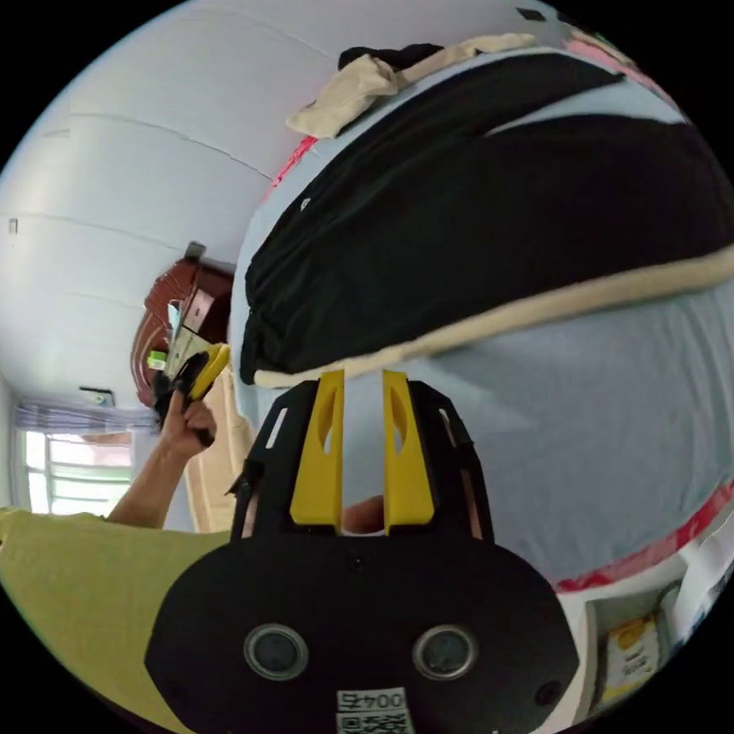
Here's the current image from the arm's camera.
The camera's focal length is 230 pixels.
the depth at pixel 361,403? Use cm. 25.0 cm
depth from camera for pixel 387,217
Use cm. 23.9 cm
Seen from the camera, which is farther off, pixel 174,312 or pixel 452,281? Pixel 174,312
